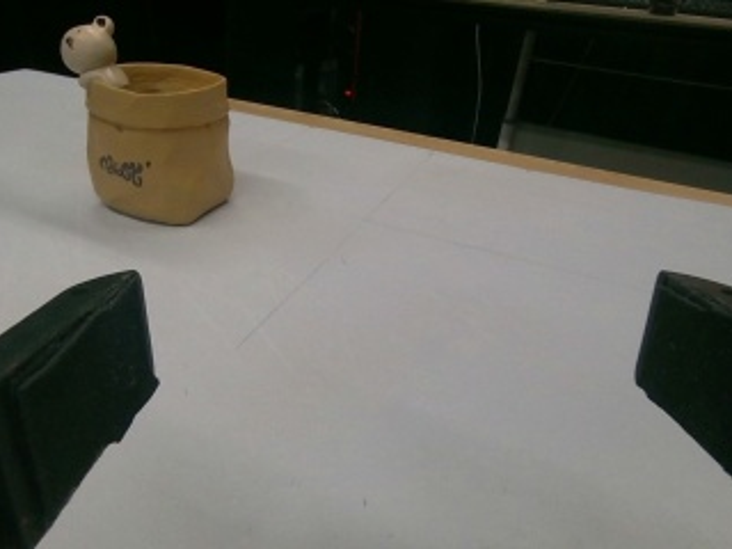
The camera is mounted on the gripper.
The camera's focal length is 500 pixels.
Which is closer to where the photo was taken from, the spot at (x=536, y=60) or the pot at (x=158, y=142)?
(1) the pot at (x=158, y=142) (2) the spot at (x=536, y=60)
(1)
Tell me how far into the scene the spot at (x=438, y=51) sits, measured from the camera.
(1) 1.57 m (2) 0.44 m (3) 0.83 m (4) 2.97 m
(1)
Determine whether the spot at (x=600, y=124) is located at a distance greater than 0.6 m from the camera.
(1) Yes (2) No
(1)
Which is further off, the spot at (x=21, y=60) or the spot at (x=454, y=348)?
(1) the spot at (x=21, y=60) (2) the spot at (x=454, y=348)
(1)
